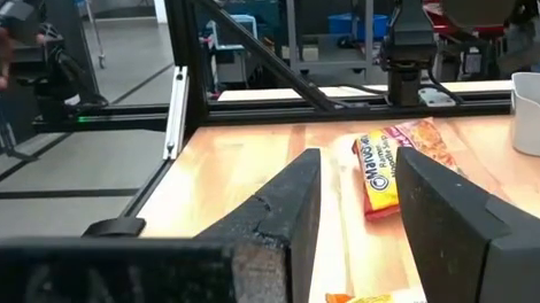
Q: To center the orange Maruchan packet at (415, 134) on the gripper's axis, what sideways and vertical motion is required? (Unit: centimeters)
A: It's 10.2 centimeters to the right and 14.2 centimeters down.
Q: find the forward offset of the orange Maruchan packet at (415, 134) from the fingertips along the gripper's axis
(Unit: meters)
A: 0.314 meters ahead.
